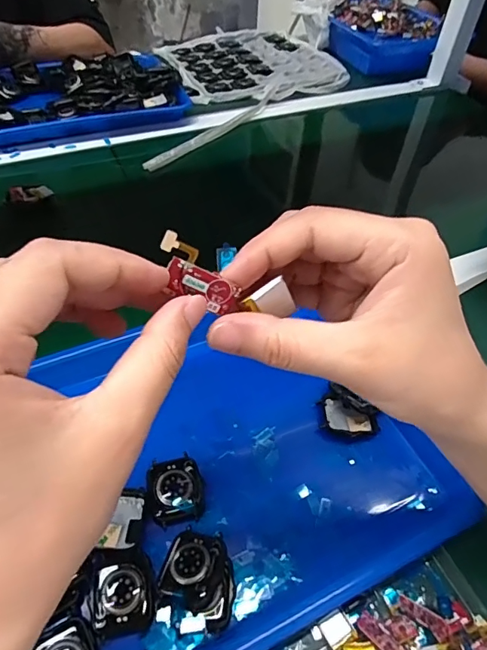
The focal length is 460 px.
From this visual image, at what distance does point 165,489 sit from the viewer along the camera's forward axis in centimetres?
32.3

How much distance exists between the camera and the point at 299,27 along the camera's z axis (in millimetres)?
995

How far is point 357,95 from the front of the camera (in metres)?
0.840

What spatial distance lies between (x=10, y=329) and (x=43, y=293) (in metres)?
0.013

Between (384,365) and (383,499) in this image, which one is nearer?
(384,365)

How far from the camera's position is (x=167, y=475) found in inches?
12.87

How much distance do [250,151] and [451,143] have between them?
3.428ft

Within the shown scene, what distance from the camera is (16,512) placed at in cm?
11.3

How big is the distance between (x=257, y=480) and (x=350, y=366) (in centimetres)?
19.8

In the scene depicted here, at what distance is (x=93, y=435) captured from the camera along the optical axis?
128 millimetres

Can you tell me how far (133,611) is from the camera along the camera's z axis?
0.910ft

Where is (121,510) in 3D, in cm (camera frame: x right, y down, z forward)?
(-8.4, 12.7, 31.7)

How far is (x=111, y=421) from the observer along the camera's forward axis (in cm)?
13.2

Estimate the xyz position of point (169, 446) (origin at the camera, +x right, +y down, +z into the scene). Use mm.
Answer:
(-56, 91, 347)

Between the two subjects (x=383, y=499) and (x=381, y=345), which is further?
(x=383, y=499)

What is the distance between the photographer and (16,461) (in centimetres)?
11.3

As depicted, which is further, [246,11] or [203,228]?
[203,228]

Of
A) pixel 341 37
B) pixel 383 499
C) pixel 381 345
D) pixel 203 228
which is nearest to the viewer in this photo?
pixel 381 345

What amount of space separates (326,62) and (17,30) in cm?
55.2

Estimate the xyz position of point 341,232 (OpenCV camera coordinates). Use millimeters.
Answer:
(36, -34, 171)

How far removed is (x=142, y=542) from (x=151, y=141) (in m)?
0.606

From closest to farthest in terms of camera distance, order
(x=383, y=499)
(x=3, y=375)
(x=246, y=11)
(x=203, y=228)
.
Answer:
(x=3, y=375) < (x=383, y=499) < (x=246, y=11) < (x=203, y=228)

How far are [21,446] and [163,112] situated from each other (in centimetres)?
70.8
